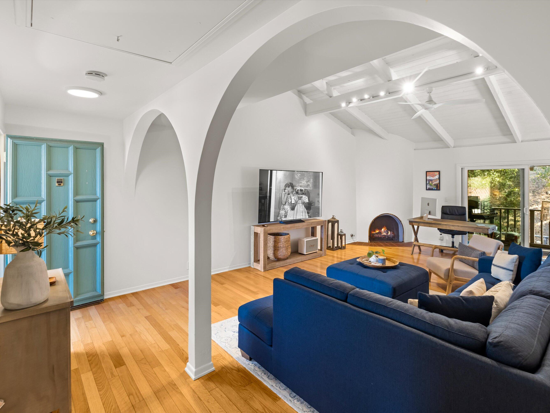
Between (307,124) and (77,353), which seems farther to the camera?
(307,124)

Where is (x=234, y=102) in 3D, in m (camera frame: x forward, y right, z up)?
(2.05, -0.27, 0.71)

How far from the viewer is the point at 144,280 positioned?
13.9 feet

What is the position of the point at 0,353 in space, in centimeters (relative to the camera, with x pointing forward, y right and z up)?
(171, -151, -81)

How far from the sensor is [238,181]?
510cm

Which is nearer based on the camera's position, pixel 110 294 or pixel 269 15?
pixel 269 15

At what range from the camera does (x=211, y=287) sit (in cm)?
393

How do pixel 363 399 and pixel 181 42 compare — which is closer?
pixel 363 399

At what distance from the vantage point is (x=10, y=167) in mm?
3243

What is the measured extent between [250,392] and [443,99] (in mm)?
5267

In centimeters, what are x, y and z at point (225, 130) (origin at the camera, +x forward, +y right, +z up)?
(213, -35, 54)

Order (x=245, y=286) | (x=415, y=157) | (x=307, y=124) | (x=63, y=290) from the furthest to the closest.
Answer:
(x=415, y=157) → (x=307, y=124) → (x=245, y=286) → (x=63, y=290)

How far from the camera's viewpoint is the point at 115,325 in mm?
3212

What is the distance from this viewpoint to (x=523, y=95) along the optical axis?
461 cm

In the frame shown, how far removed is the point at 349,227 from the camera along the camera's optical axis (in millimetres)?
7214

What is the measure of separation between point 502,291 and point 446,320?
0.84m

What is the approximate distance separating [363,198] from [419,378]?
6355 mm

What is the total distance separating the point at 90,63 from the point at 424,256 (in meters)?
6.05

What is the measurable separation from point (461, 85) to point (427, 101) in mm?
739

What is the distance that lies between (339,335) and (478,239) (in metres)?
3.32

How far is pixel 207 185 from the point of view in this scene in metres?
2.28

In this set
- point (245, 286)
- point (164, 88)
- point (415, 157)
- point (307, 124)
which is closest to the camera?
point (164, 88)

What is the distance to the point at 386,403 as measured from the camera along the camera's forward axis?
4.65ft
